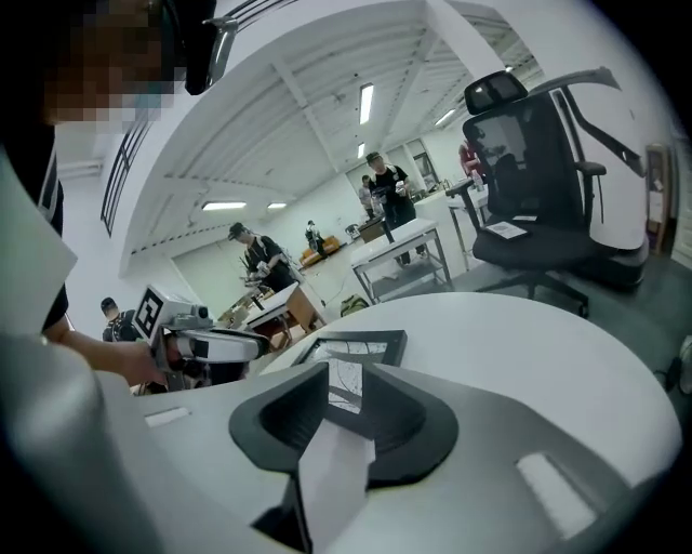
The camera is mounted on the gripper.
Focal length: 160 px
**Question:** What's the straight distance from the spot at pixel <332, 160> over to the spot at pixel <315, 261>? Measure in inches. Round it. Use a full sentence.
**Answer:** In the real scene, the spot at pixel <332, 160> and the spot at pixel <315, 261> are separated by 132in, point to point.

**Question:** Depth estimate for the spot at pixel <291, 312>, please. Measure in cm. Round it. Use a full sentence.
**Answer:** The depth of the spot at pixel <291, 312> is 143cm.

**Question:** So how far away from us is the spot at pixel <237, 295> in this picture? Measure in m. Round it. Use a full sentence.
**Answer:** The z-distance from the camera to the spot at pixel <237, 295> is 4.05m.

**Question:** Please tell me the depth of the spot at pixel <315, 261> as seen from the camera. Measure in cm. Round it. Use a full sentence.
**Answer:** The distance between the lens and the spot at pixel <315, 261> is 590cm.

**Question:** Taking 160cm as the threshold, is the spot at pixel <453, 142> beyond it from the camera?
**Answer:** Yes

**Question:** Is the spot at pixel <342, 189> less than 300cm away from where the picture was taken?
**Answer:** No

